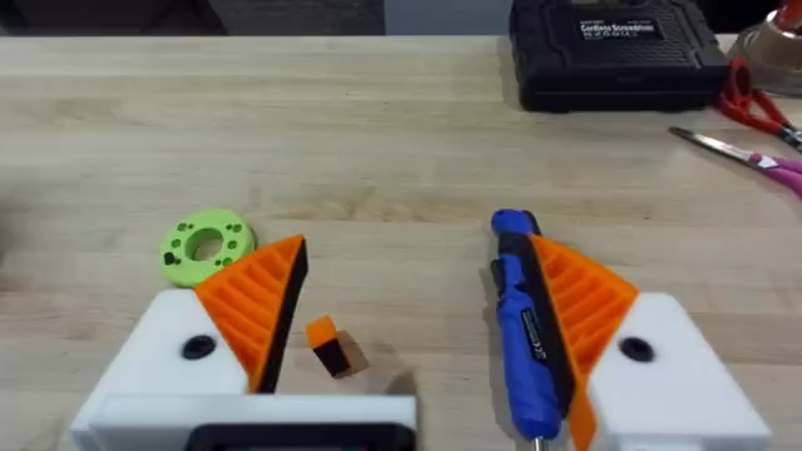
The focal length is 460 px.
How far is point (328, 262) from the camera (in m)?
0.456
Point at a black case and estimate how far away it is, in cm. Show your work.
Position in the image: (614, 57)
Edges: (513, 56), (724, 56)
Apparent span = 724 - 513 = 211 px
True span ≈ 22.9 cm
Depth = focal length × true span / apparent span = 460 × 22.9 / 211 = 49.9 cm
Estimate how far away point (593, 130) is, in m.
0.533
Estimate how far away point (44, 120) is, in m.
0.581
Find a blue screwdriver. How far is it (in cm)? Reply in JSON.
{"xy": [520, 327], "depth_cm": 37.2}
